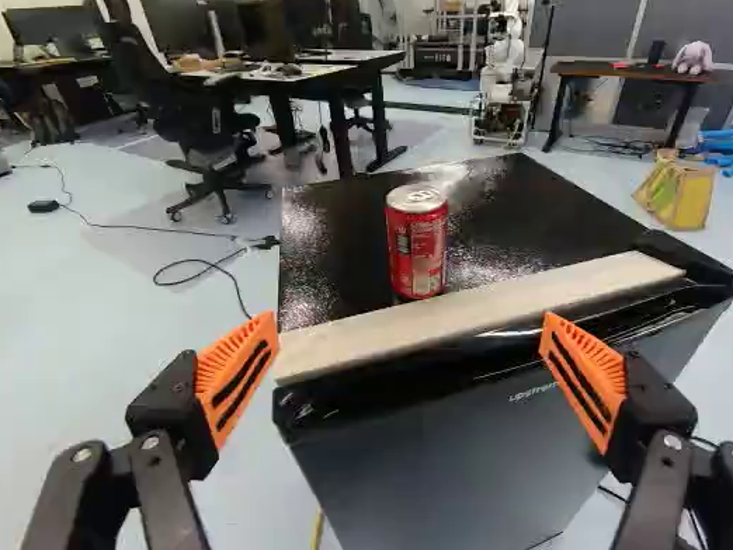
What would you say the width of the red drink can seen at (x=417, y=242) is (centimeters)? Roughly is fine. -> It's about 5 cm across.
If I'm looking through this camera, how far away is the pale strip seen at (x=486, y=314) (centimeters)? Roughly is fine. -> 32 cm.
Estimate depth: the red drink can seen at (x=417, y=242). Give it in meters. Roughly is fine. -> I'd estimate 0.30 m.
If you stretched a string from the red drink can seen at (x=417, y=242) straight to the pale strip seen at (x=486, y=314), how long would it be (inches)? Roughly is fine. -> My estimate is 4 in.
